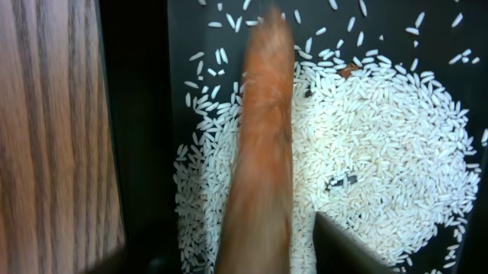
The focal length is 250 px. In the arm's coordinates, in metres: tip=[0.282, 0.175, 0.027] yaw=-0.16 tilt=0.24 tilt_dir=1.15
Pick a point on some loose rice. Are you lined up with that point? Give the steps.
Loose rice: pixel (382, 152)
Where the gripper would land: (238, 184)
Gap right in the image: about 0.078 m
Gap up in the image: about 0.018 m
Image right, in the arm's axes = (cos(yaw), sin(yaw)) = (cos(-0.16), sin(-0.16)) = (0.987, -0.159)
Image up, in the arm's axes = (-sin(yaw), cos(yaw)) = (0.159, 0.987)
Move = gap right * image right + gap up * image up = 0.078 * (0.987, -0.159) + 0.018 * (0.159, 0.987) = (0.080, 0.005) m
New position = tip + move = (0.282, 0.175) + (0.080, 0.005) = (0.362, 0.180) m
Length of the move = sqrt(0.080^2 + 0.005^2) = 0.080 m
Lined up (within 0.02 m)? 0.080 >= 0.02, so no
